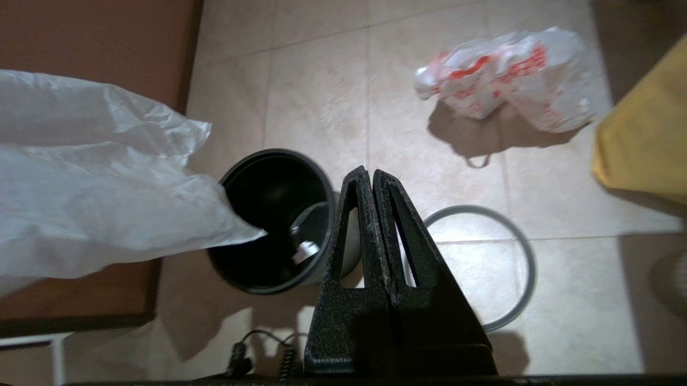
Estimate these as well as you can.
[request] Which is the far one, point [492, 154] or point [60, 361]?
a) point [60, 361]
b) point [492, 154]
[reply] a)
[request] Camera distance of point [248, 119]?
a) 98cm
b) 157cm
[reply] a)
[request] Distance of point [19, 357] from the lens?
a) 91cm
b) 200cm
[reply] a)
